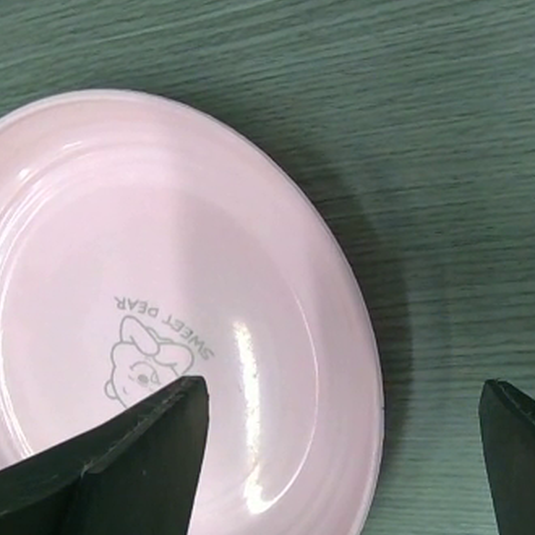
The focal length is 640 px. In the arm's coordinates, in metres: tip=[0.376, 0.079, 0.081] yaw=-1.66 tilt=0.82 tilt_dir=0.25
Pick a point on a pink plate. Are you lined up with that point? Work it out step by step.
Pink plate: at (111, 247)
Where the gripper would land, going straight down: (386, 362)
Error right in the image ≈ -0.110 m
Error up in the image ≈ 0.032 m
Image right, in the arm's axes = (cos(yaw), sin(yaw)) = (cos(-1.66), sin(-1.66)) = (-0.089, -0.996)
Image up, in the arm's axes = (-sin(yaw), cos(yaw)) = (0.996, -0.089)
Move = error right * image right + error up * image up = -0.110 * (-0.089, -0.996) + 0.032 * (0.996, -0.089) = (0.042, 0.107) m
Goal = tip + move = (0.376, 0.079) + (0.042, 0.107) = (0.418, 0.186) m
Distance to move = sqrt(0.042^2 + 0.107^2) = 0.115 m
Lined up (within 0.02 m)? 0.115 >= 0.02, so no
